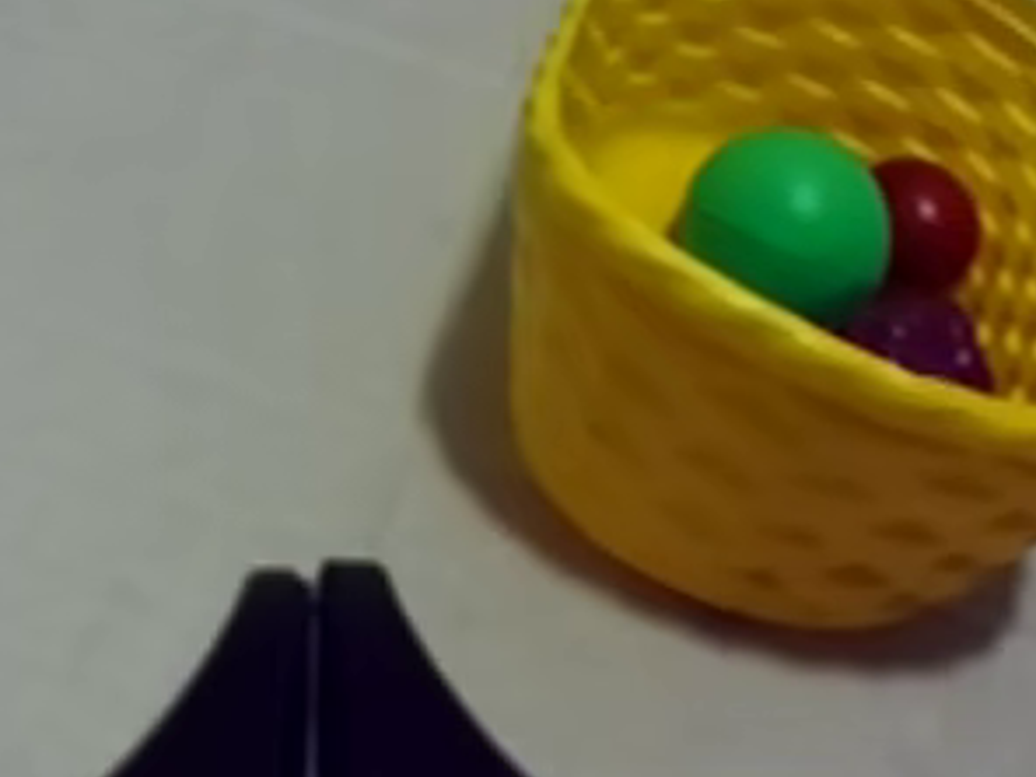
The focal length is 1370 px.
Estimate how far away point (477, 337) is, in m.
0.38
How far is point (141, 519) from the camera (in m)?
0.32
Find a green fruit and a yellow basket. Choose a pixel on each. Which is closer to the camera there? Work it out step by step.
Green fruit: pixel (782, 218), depth ~ 36.9 cm
Yellow basket: pixel (799, 477), depth ~ 27.5 cm
Compare the depths: 27.5 < 36.9
Answer: yellow basket
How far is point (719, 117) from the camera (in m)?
0.45
